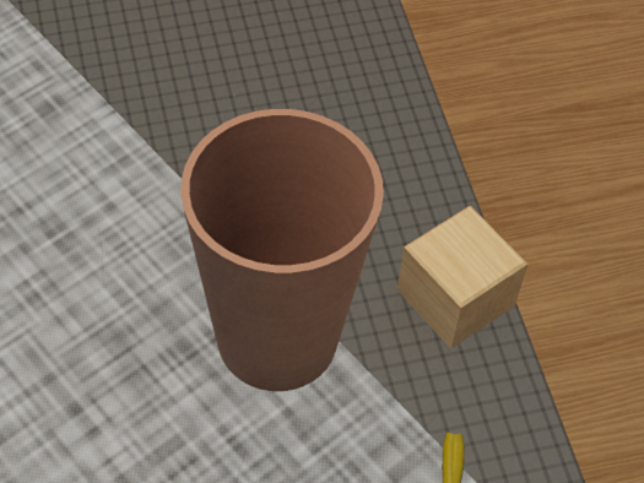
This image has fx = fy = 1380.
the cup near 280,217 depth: 0.560 m.
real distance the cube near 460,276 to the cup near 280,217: 0.077 m.
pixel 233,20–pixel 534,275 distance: 0.723 m.
